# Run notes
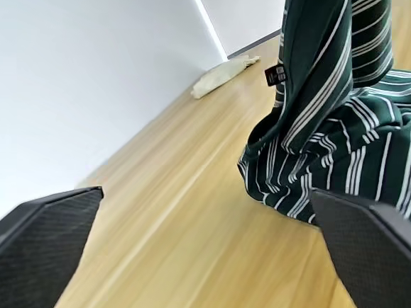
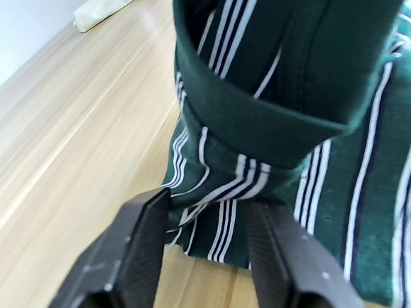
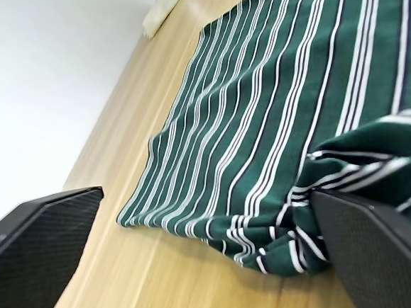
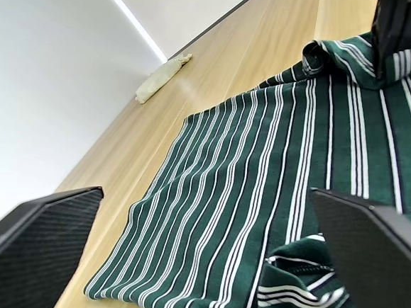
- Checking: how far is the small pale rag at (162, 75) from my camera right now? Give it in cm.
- about 69.4 centimeters
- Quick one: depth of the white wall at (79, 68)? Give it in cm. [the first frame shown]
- about 62.3 centimeters
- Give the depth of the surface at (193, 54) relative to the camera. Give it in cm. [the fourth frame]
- about 71.5 centimeters
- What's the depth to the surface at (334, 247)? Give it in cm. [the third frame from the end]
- about 9.0 centimeters
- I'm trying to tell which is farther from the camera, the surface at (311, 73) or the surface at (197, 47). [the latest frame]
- the surface at (197, 47)
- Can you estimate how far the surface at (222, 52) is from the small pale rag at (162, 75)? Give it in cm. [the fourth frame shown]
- about 23.6 centimeters
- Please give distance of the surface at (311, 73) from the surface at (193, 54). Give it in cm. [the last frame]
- about 55.0 centimeters
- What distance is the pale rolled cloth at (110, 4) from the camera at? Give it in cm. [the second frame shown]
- about 50.9 centimeters
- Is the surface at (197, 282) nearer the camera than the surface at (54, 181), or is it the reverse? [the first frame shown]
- the surface at (197, 282)
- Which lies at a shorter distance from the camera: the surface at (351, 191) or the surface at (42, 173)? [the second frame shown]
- the surface at (351, 191)
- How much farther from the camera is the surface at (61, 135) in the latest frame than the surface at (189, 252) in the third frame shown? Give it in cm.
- 52.3 centimeters
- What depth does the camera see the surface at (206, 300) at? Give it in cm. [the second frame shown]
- about 9.7 centimeters
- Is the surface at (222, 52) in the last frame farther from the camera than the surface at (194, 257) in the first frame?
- yep
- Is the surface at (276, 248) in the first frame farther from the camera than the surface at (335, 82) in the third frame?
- yep
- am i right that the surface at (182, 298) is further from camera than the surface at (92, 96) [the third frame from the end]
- nope
